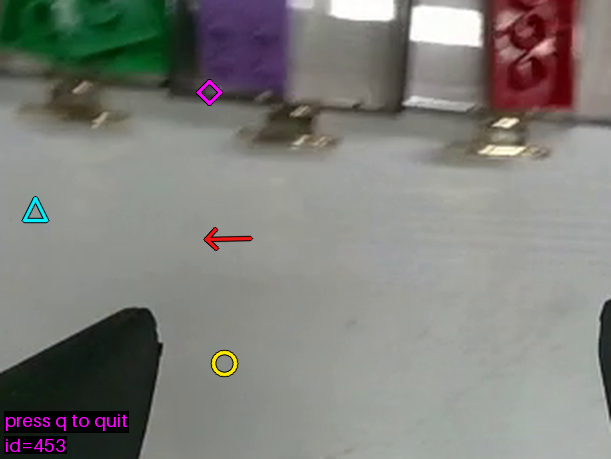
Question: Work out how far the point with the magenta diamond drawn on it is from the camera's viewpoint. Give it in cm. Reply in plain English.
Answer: From the viewpoint of this photo, the point with the magenta diamond drawn on it is 33.1 cm away.

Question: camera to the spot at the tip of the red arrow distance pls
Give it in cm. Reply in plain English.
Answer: The spot at the tip of the red arrow sits 34.5 cm from the camera.

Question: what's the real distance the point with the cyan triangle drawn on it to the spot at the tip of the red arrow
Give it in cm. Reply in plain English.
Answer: The point with the cyan triangle drawn on it and the spot at the tip of the red arrow sit about 7.1 cm from each other.

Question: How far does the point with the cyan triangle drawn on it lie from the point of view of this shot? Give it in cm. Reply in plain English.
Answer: The image puts the point with the cyan triangle drawn on it at a depth of 34.7 cm.

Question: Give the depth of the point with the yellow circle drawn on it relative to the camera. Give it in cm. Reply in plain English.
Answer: From the viewpoint of this photo, the point with the yellow circle drawn on it is 35.2 cm away.

